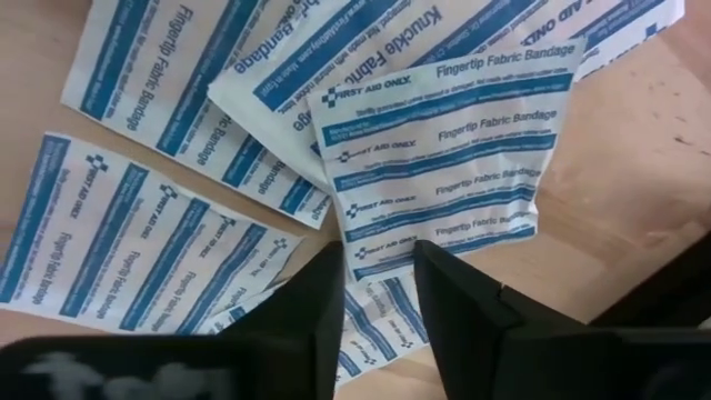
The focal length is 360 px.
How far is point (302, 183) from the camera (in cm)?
9.0
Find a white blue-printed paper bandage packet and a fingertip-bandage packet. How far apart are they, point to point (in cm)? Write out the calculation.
White blue-printed paper bandage packet: pixel (134, 257), depth ≈ 9.5 cm
Fingertip-bandage packet: pixel (438, 132), depth ≈ 8.6 cm
Gap in the image plane ≈ 8.4 cm
Depth gap = 9.5 − 8.6 = 0.9 cm
Total distance = √(gap in the image plane² + depth gap²) = √(8.4² + 0.9²) = 8.4 cm
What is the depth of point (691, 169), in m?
0.113
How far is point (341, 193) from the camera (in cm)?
9.2
